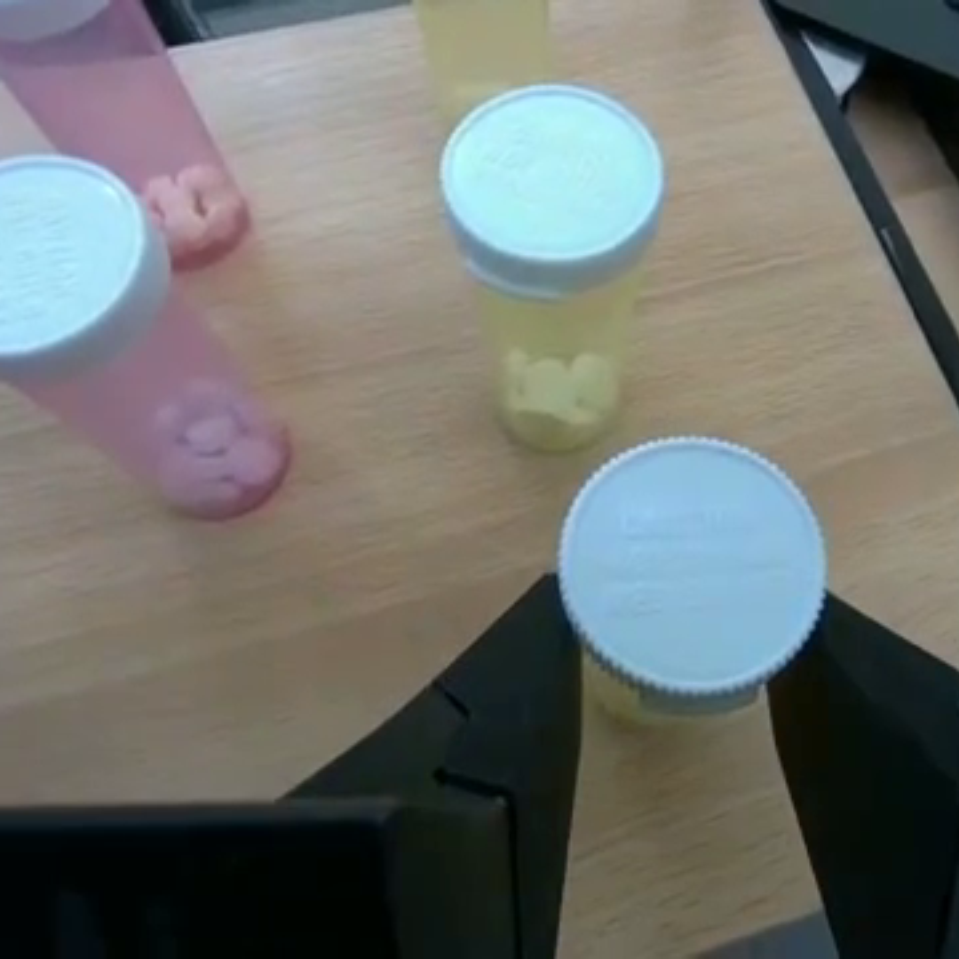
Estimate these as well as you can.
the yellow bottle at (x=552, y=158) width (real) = 2 cm
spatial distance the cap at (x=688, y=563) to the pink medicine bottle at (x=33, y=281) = 8 cm
